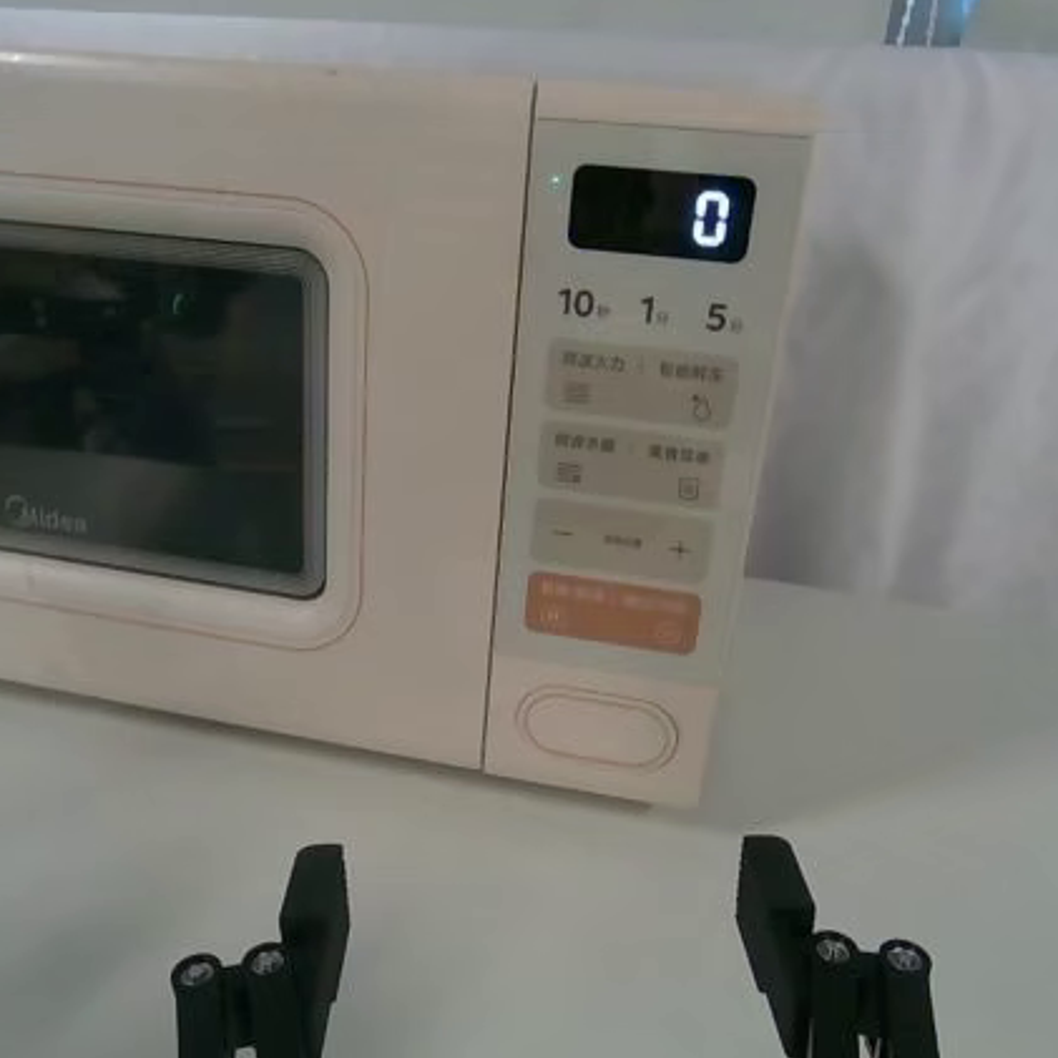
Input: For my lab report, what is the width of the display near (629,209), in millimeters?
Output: 23 mm.
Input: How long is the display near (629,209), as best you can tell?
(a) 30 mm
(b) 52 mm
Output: b
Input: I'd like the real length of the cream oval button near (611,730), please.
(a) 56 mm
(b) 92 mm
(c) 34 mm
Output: a
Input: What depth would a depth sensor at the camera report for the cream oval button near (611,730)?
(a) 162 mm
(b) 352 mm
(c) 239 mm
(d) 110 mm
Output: b
